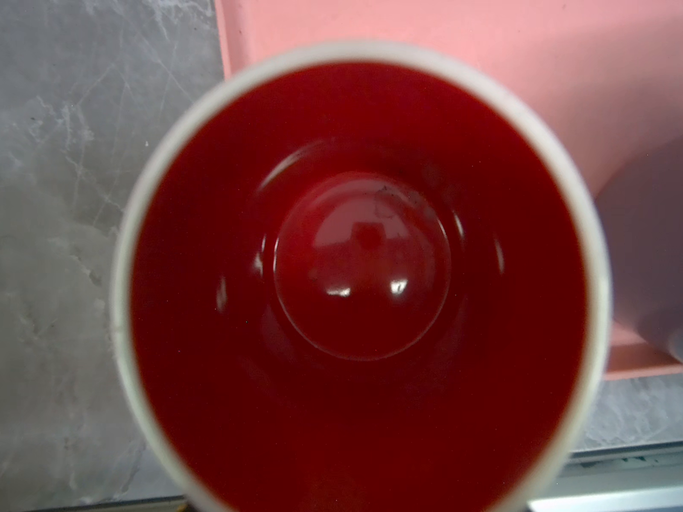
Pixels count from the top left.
<question>Please report the distance between the lens and the spot at (477, 458).</question>
<answer>about 5.9 cm</answer>
<question>Please report the distance between the lens and the spot at (24, 455).</question>
<answer>about 15.5 cm</answer>
<question>Please report the distance between the lens and the spot at (573, 76).</question>
<answer>about 11.6 cm</answer>
<question>Please report the distance between the lens and the spot at (646, 440).</question>
<answer>about 12.6 cm</answer>
<question>Please report the distance between the lens and the spot at (559, 35).</question>
<answer>about 11.5 cm</answer>
<question>Please report the distance between the lens and the spot at (70, 321).</question>
<answer>about 14.8 cm</answer>
